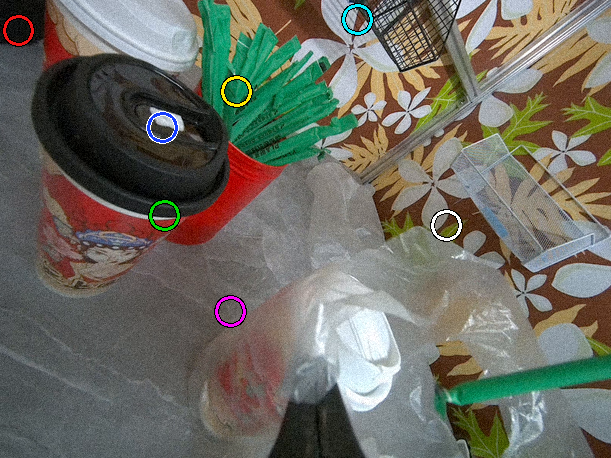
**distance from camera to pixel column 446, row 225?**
roughly 71.3 centimeters

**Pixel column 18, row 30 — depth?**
roughly 26.5 centimeters

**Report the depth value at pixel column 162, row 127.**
roughly 13.4 centimeters

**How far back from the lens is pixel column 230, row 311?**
roughly 31.5 centimeters

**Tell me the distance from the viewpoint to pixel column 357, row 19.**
roughly 50.8 centimeters

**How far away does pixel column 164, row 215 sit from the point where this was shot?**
roughly 13.1 centimeters

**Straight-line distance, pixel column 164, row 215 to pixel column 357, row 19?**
roughly 56.8 centimeters

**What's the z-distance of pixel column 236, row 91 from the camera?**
roughly 24.2 centimeters

